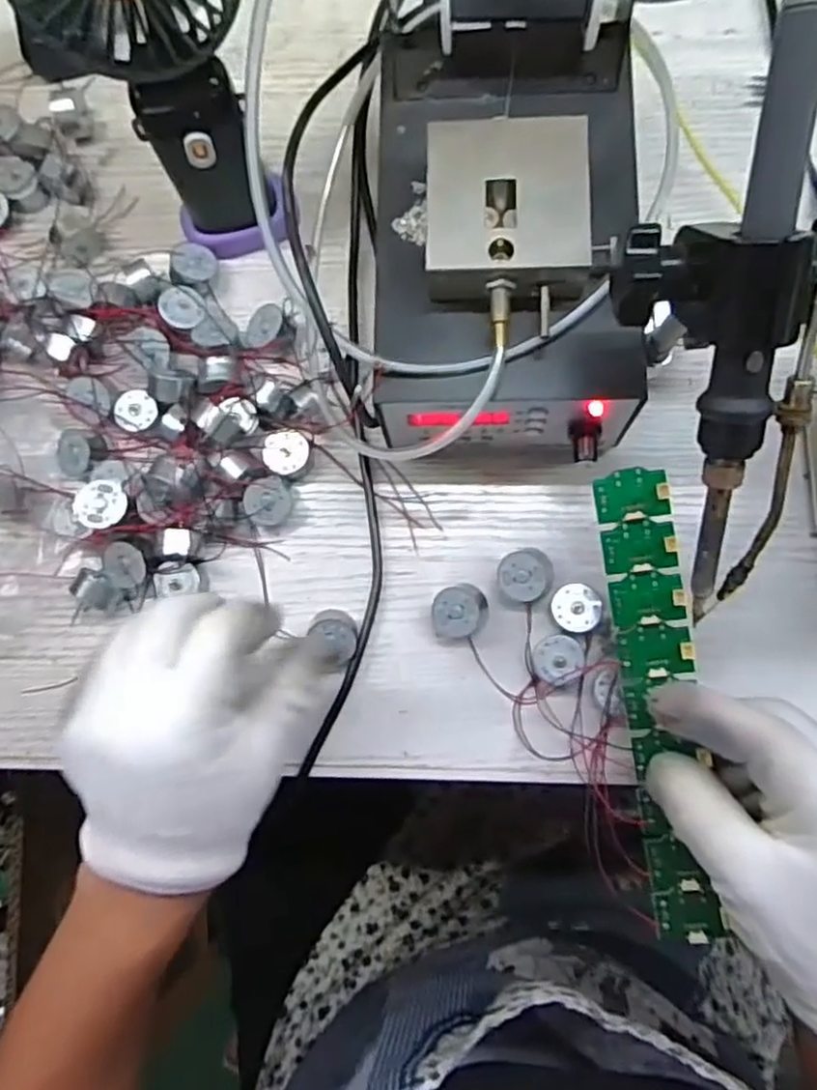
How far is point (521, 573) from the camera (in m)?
0.329
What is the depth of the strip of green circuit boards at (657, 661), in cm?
29.9
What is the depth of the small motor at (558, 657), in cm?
33.0
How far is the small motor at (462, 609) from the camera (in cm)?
33.6
